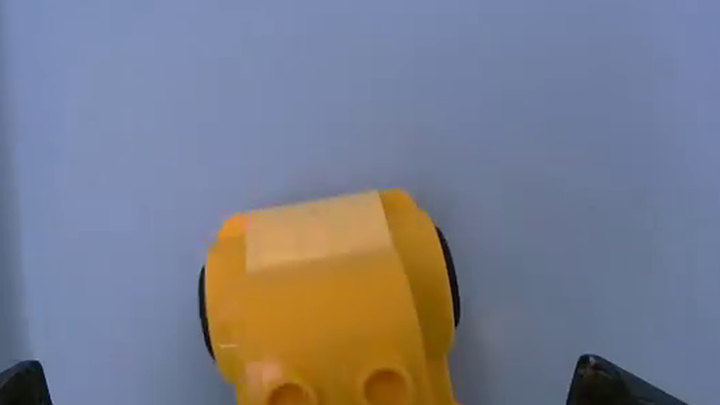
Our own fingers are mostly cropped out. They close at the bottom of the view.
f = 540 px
jaw tips to the car at (330, 295) forward along the gripper's pointing direction: 0.017 metres
the car at (330, 295) offset left or right of the jaws: right 0.004 metres
